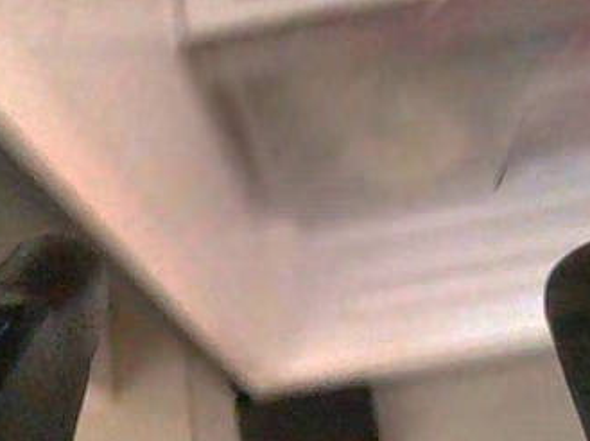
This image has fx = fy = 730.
Q: Say how much deeper the surface at (242, 165) sits than the surface at (314, 6). Use a full sentence.
A: The depth of the surface at (242, 165) minus the depth of the surface at (314, 6) comes out to 10.6 centimetres.
Q: depth from camera for the surface at (260, 99)
Use a full sentence.
A: In camera coordinates, the surface at (260, 99) has a depth of 40.6 centimetres.
Q: What depth does the camera see the surface at (49, 391) at? Use a full sentence.
A: Along the camera's viewing axis, the surface at (49, 391) is 7.8 centimetres out.
